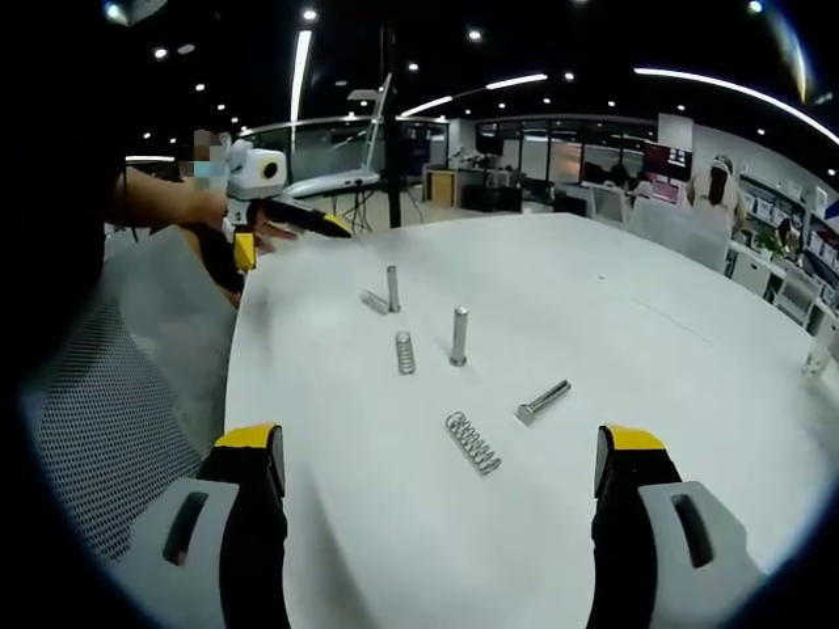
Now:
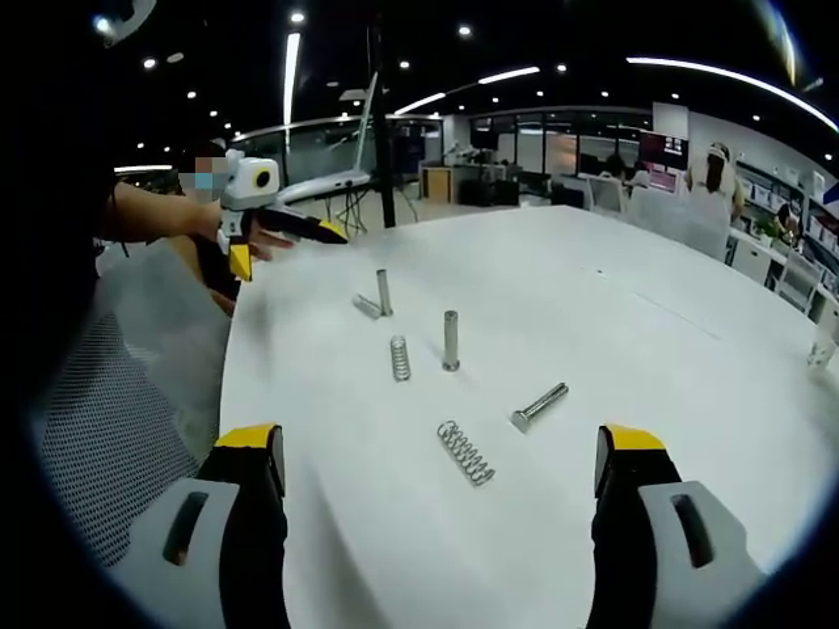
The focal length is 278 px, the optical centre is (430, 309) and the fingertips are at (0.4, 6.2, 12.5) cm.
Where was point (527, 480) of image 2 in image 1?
[531, 471]
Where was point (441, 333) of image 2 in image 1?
[449, 330]
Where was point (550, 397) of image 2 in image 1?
[554, 393]
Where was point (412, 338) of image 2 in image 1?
[418, 334]
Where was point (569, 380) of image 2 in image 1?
[571, 378]
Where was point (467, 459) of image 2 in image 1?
[474, 448]
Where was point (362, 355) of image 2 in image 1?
[367, 349]
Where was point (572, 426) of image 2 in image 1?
[572, 423]
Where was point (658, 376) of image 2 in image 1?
[656, 380]
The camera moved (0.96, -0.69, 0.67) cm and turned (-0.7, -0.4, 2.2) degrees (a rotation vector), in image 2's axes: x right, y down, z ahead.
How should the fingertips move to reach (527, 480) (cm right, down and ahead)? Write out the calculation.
Same point in image 1: (531, 471)
Lens distortion: too large to triangulate
Estimated depth ≈ 15.3 cm
Right of the camera ≈ 6.5 cm
Down from the camera ≈ 11.5 cm
Offset = (right, down, depth) − fingertips = (6.5, 11.5, 15.3) − (0.4, 6.2, 12.5) = (6.1, 5.3, 2.8) cm
Between the fingers? no
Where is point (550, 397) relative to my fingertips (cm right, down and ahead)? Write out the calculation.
Same point in image 1: (554, 393)
Lens distortion: small
With the camera's turn undone = (554, 393) rotated by (0.7, 0.4, -2.2) degrees = (559, 385)
Disparity in y = 385 − 397 = -12 px
Pixels from centre = 385 − 309 = 76 px
Depth = (focal length × move down − pixels from centre × move ahead) ÷ disparity = (278 × (-0.69) − 76 × 0.67) ÷ (-12) = (-191.82 − 50.92) ÷ (-12) = -242.74 ÷ (-12) = 20.2 cm
Right of the camera ≈ 9.7 cm
Down from the camera ≈ 7.1 cm
Offset = (right, down, depth) − fingertips = (9.7, 7.1, 20.2) − (0.4, 6.2, 12.5) = (9.3, 0.9, 7.7) cm
Between the fingers? no
